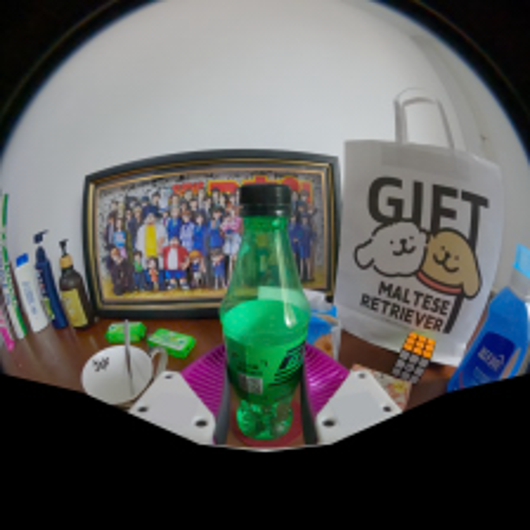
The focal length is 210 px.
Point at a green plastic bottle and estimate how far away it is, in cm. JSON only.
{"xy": [266, 311], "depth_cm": 9.7}
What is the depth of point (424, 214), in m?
0.230
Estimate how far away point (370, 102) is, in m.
0.437
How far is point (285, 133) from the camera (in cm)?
44.0
